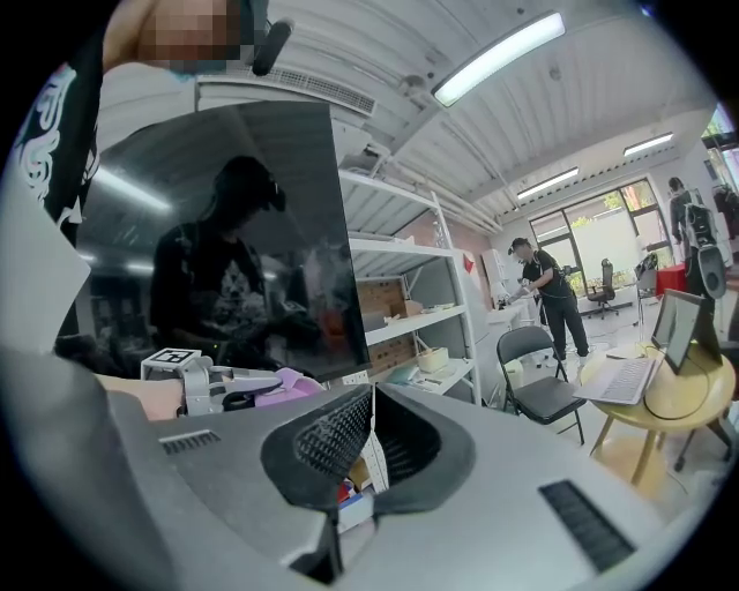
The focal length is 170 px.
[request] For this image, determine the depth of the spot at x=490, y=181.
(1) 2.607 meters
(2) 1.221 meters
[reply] (1) 2.607 meters
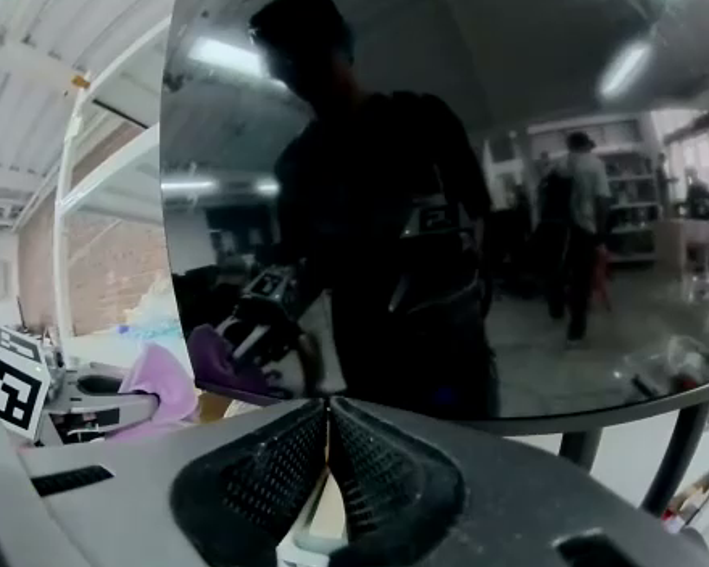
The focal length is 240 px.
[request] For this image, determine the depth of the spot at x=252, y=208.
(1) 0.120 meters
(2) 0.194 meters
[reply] (2) 0.194 meters
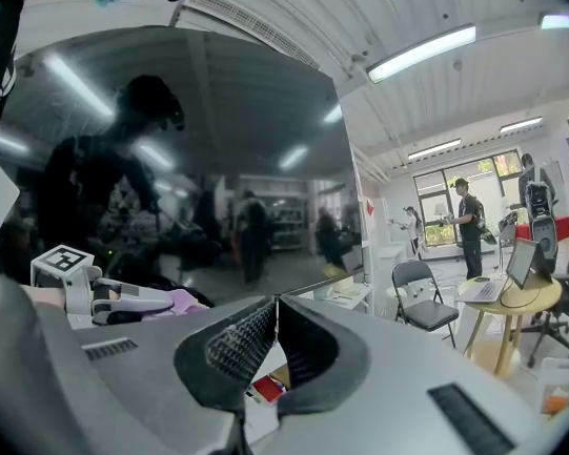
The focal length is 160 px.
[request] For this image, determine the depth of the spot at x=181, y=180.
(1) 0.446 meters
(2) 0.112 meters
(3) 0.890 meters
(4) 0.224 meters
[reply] (4) 0.224 meters
